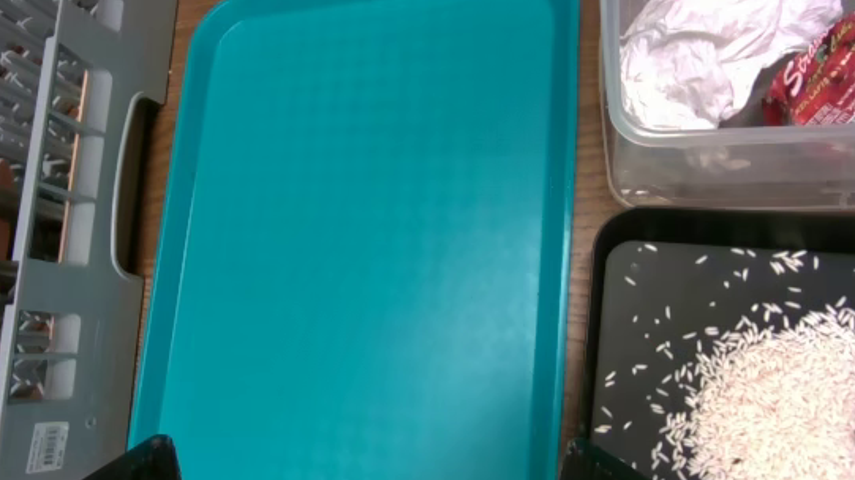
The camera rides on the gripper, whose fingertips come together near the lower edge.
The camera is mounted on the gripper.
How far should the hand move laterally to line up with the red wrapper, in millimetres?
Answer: right by 242 mm
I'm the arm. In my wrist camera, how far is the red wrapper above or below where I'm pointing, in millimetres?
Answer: up by 48 mm
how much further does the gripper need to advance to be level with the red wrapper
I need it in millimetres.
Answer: 218 mm
